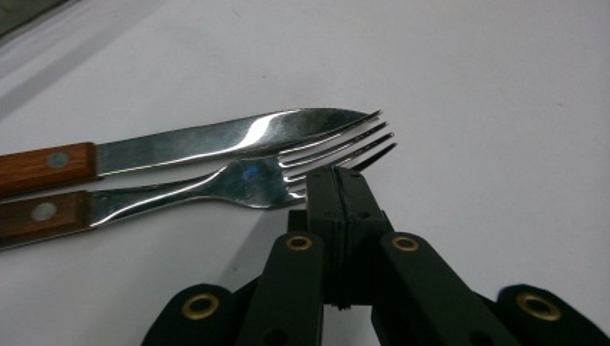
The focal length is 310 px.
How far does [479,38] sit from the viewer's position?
17.6 cm

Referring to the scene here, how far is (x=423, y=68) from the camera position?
0.160 metres

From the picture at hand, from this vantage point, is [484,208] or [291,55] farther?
[291,55]

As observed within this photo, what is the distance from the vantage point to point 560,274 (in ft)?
0.391

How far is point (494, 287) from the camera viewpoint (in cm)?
11.4

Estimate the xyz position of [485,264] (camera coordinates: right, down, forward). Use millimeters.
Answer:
(68, 35, 118)

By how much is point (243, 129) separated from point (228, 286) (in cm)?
6.0

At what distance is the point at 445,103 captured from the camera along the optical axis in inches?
5.95

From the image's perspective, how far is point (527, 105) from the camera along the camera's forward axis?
15.7 centimetres

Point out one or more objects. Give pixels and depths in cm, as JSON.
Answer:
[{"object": "wood-handled knife", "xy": [216, 136], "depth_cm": 12.4}, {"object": "wood-handled fork", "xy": [216, 185], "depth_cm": 11.5}]

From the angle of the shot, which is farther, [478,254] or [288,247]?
[478,254]

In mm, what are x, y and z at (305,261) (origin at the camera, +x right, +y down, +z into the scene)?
(0, 18, 63)

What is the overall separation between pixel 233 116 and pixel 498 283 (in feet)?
0.402

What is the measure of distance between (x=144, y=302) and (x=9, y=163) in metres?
0.065

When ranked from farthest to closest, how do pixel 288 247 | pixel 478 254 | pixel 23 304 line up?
pixel 478 254 → pixel 23 304 → pixel 288 247

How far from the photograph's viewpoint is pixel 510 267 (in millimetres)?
118

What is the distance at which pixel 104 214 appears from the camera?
102mm

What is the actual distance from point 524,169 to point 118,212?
165 millimetres
